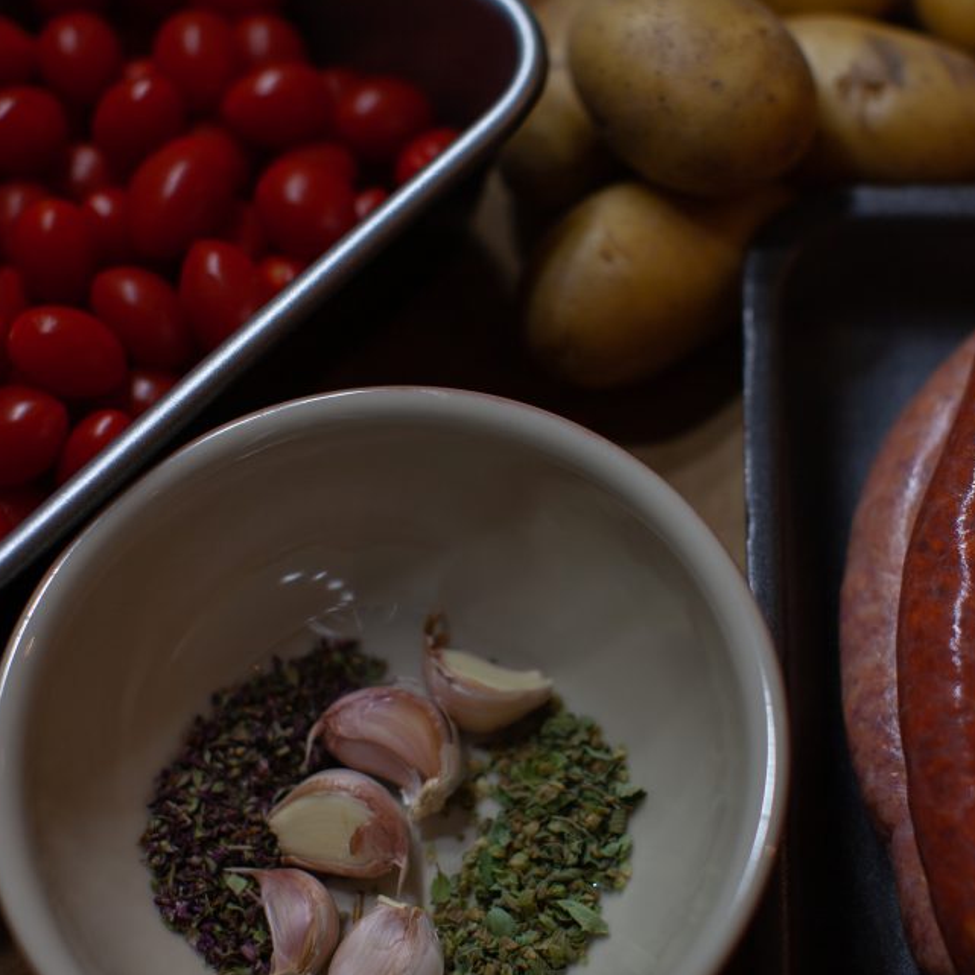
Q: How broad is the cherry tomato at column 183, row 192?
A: 0.022 meters
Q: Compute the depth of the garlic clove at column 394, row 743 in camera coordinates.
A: 0.388 meters
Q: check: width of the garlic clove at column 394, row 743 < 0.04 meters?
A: yes
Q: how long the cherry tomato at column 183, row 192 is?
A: 0.032 meters
